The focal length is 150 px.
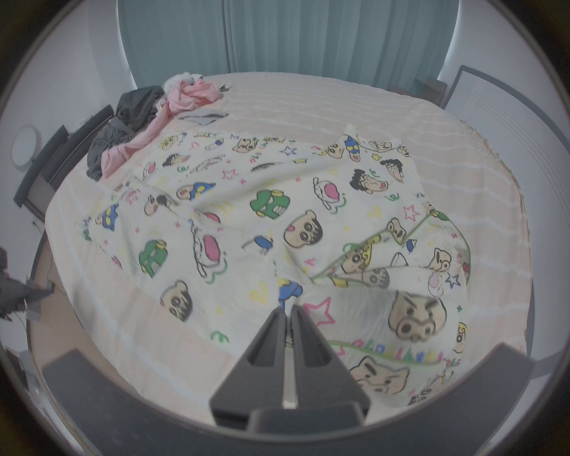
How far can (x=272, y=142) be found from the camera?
25.5 centimetres

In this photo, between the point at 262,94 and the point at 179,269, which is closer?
the point at 179,269

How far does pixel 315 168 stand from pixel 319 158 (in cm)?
2.0

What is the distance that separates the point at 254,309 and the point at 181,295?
77 millimetres

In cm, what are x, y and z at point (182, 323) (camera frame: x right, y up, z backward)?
(-10.6, -9.8, -12.5)

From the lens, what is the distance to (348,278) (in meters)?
0.143

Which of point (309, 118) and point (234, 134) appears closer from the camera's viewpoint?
point (234, 134)

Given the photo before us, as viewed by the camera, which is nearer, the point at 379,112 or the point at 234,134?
the point at 234,134

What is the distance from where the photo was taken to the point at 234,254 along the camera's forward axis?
0.483 feet

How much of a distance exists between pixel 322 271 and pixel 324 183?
0.130 m

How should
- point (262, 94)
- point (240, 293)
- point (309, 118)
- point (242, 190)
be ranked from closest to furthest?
point (240, 293) → point (242, 190) → point (309, 118) → point (262, 94)

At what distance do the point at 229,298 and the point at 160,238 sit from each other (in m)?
0.113

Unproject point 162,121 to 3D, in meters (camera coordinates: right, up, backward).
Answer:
(-0.380, 0.333, -0.336)

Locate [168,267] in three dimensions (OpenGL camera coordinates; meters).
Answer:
(-0.126, -0.042, -0.140)

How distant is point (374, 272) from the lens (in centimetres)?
14.7

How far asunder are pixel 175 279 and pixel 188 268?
1.9cm

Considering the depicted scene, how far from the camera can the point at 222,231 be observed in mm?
151

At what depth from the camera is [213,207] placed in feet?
0.596

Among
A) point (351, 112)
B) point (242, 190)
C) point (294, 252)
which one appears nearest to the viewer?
point (294, 252)

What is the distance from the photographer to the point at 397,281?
0.148 metres

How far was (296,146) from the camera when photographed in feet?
0.824

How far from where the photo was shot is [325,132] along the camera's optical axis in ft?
0.963

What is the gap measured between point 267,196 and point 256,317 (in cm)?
14.5
